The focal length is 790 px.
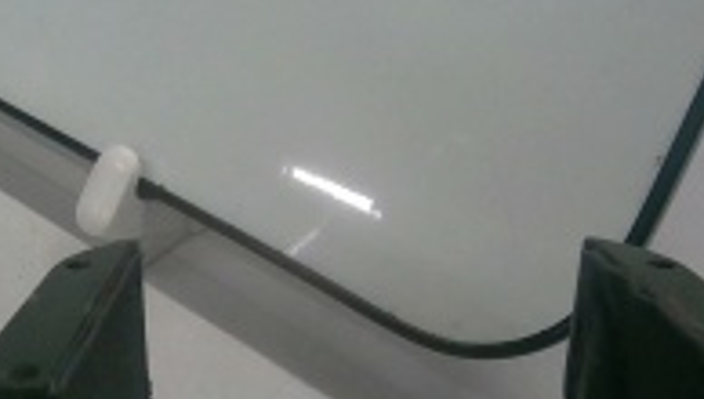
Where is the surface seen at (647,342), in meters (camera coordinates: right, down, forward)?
(0.030, 0.015, 0.083)

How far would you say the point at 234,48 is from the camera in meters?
0.18

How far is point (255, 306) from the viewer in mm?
202

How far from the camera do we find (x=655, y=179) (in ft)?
0.48

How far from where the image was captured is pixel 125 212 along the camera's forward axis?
0.625 ft

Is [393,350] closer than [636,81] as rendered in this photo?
No

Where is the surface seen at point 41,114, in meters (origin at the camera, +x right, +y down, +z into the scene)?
(-0.084, -0.023, 0.210)

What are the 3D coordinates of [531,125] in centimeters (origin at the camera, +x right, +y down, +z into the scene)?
(3.4, -1.4, 15.7)

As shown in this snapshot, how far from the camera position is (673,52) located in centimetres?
14.8

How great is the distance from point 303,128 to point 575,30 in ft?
0.19

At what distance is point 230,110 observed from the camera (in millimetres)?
184

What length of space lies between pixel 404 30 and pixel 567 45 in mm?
33

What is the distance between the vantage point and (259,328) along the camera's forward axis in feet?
0.64

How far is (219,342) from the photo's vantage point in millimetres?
192

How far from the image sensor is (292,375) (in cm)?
18.6

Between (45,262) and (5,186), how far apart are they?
1.49 inches

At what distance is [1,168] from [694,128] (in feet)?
0.64

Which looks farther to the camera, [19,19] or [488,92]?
[19,19]

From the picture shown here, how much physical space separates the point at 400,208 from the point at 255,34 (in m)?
0.05
